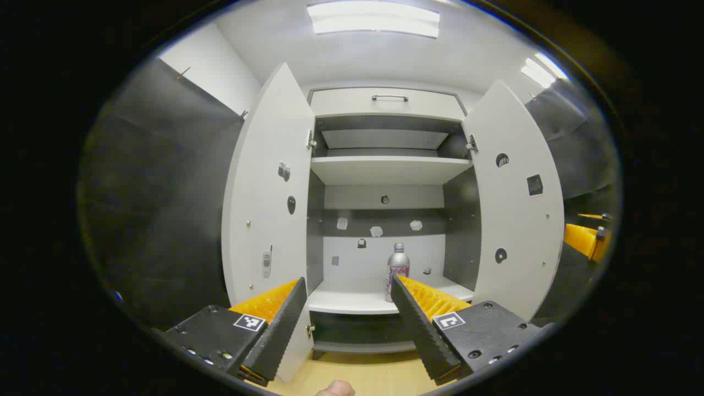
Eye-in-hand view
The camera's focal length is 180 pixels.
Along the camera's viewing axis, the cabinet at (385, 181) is 61.8 centimetres out.
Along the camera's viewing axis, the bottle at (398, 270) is 38.9 centimetres out.
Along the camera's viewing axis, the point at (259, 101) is 19.4 centimetres out.
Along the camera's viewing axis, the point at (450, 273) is 51.2 centimetres out.
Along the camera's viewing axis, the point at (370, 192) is 66.0 centimetres out.
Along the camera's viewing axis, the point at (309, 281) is 44.7 centimetres out.
